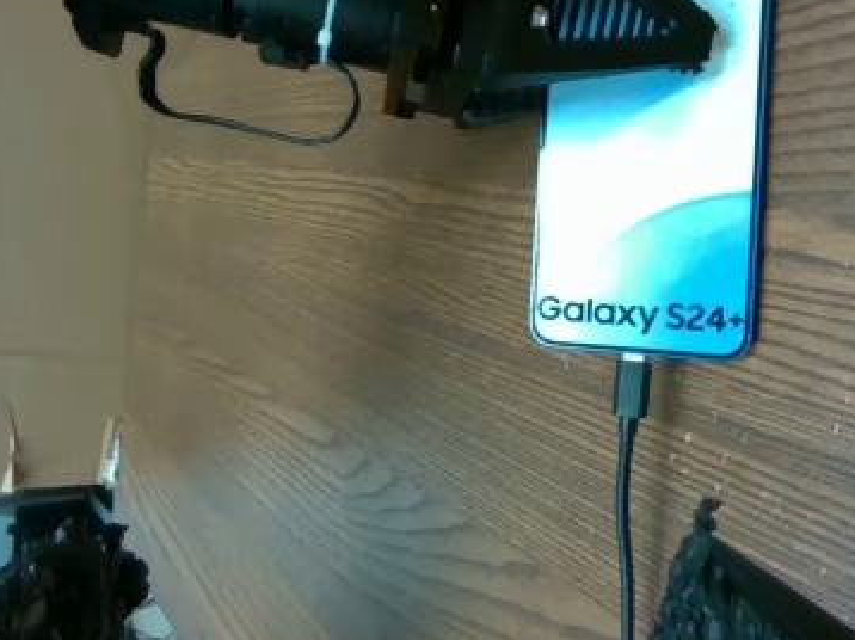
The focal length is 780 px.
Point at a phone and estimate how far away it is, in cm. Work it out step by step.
Location: (653, 149)
Edges: (545, 119), (765, 131)
Span in the image = √((765 − 545)² + (131 − 119)²) = 220 px
True span ≈ 8.1 cm
Depth = focal length × true span ÷ span in the image = 780 × 8.1 ÷ 220 = 28.7 cm
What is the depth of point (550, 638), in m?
0.33
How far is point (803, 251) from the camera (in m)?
0.25
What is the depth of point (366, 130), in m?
0.48
